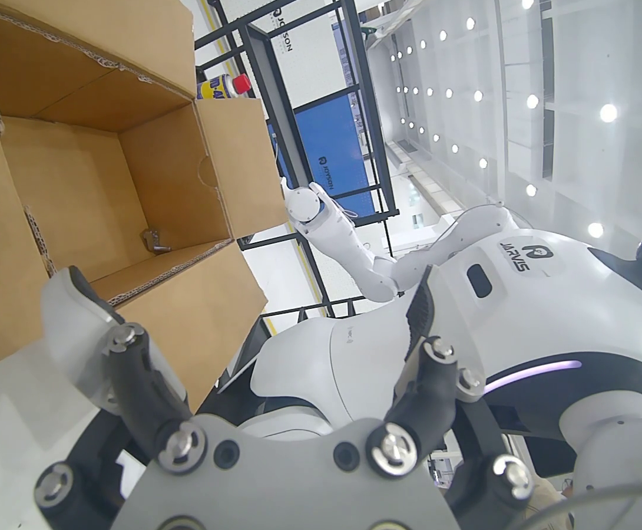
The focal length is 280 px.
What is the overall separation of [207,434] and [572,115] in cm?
482.3

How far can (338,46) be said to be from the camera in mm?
2630

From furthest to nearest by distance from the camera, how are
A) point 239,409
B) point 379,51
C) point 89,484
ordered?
1. point 379,51
2. point 239,409
3. point 89,484

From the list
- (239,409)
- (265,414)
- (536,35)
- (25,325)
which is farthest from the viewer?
(536,35)

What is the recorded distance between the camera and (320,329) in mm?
576

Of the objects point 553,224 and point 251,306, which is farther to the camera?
point 553,224

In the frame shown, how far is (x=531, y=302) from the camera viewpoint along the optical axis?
35.3 centimetres

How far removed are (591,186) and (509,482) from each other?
4.70 meters

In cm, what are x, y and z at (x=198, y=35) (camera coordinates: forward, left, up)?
(210.6, 100.0, 191.1)

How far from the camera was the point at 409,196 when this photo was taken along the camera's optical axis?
5.78m

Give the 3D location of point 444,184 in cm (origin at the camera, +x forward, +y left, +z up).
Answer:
(581.0, -244.8, 160.6)

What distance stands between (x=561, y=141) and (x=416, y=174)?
266.1 cm

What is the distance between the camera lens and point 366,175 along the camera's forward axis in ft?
10.70

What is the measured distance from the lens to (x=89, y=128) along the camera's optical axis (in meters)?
0.37

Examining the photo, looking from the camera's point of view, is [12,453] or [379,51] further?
[379,51]

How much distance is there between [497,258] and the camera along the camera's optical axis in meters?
0.41

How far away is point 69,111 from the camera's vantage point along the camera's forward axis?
0.31m

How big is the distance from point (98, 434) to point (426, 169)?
6.76 m

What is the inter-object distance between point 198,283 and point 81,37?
26.0 cm

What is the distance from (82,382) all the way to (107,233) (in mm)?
391

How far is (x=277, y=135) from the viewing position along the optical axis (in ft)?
3.31

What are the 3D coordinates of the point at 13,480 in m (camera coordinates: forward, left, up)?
(0.221, 0.300, -0.216)

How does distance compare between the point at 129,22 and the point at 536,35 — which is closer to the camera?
the point at 129,22
